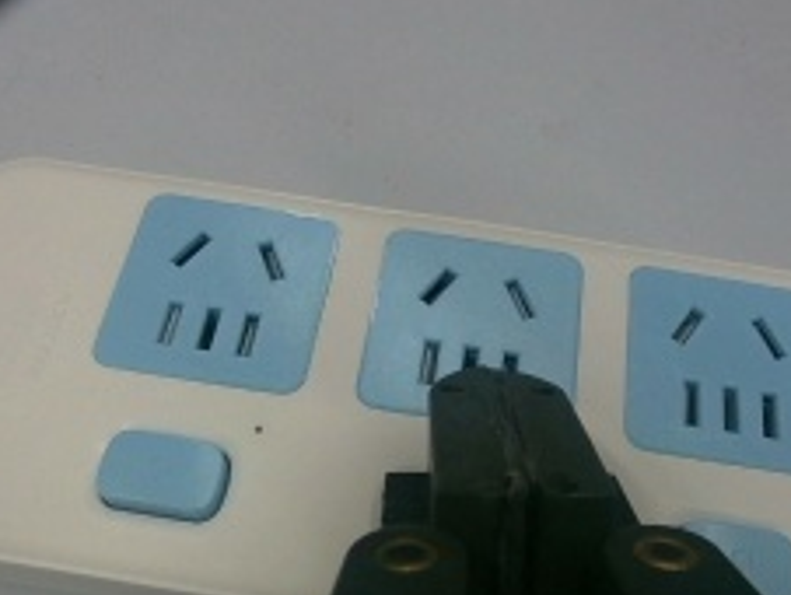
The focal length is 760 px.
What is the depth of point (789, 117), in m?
0.19
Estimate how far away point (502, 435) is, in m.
0.09
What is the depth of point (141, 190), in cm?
13.3
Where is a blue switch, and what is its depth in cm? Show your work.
Location: (162, 470)
Opposite edges: (103, 464), (224, 485)
Apparent span = √((224 − 103)² + (485 − 464)²) = 123 px
Real span ≈ 1.8 cm
Distance from the camera = focal length × real span ÷ apparent span = 760 × 1.8 ÷ 123 = 11.1 cm
